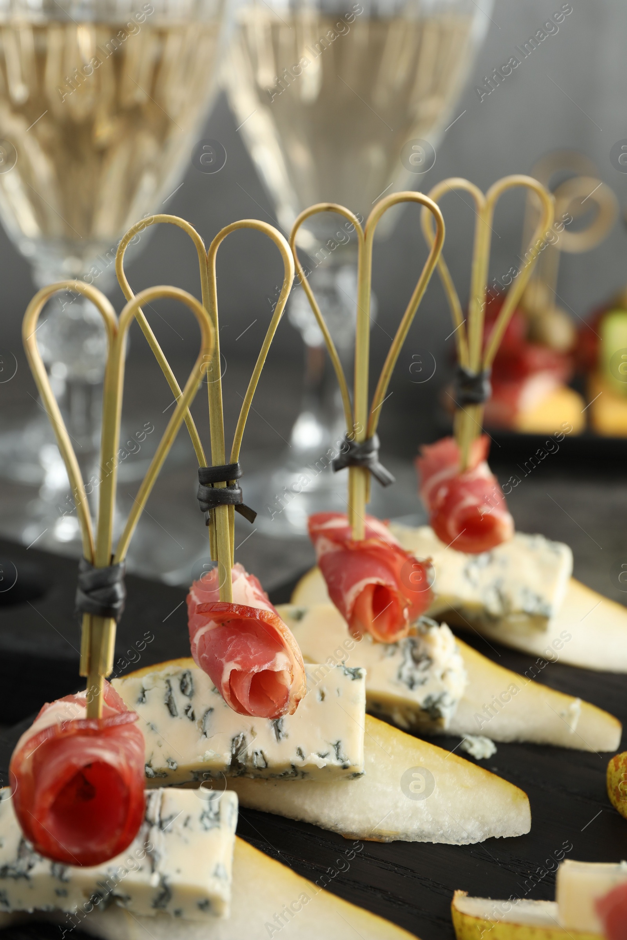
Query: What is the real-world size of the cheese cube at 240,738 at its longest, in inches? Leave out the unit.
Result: 1.5
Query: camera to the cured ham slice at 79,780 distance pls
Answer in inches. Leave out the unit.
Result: 8.6
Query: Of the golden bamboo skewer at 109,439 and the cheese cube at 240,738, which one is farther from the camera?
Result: cheese cube
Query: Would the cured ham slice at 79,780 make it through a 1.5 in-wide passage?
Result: Yes
